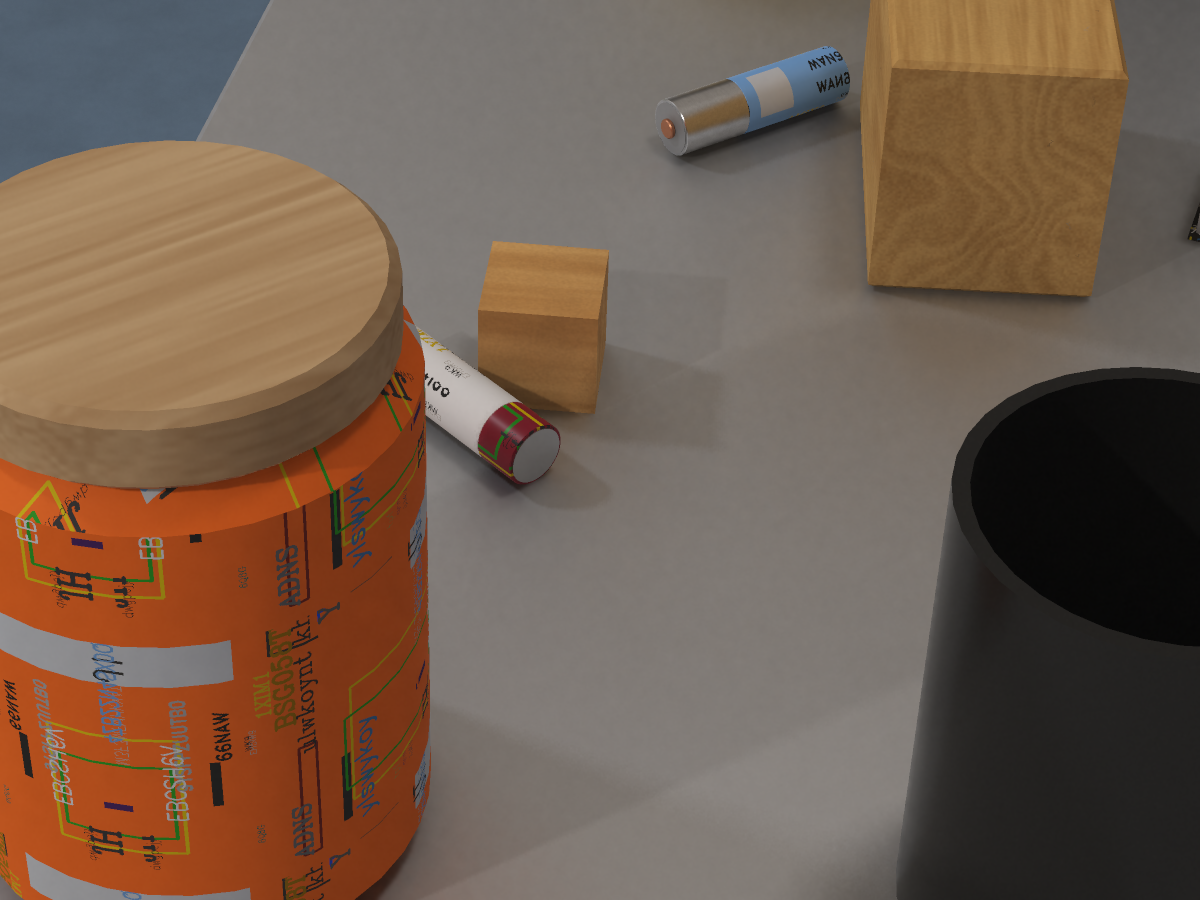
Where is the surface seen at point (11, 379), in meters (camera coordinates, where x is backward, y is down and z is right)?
(-0.410, -0.010, -0.087)

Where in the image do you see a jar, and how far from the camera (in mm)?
(207, 531), 415 mm

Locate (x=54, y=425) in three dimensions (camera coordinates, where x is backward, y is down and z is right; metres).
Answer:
(-0.406, -0.004, -0.080)

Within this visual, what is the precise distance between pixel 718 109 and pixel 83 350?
11.31 inches

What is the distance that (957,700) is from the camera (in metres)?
0.447

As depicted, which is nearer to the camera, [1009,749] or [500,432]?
[1009,749]

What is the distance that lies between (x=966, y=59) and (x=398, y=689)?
217mm

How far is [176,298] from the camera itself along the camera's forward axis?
42.7cm

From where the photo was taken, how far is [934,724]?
1.504 ft

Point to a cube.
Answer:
(544, 324)

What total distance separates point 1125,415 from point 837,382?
148 millimetres

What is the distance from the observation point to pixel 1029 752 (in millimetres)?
435

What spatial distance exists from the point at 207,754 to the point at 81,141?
5.039ft

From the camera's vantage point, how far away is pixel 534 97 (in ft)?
2.291

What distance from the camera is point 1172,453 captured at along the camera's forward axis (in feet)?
1.552

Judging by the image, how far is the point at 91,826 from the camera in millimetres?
457

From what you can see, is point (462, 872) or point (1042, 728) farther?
point (462, 872)

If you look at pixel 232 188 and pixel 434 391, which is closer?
pixel 232 188

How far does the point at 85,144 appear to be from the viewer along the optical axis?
6.315ft
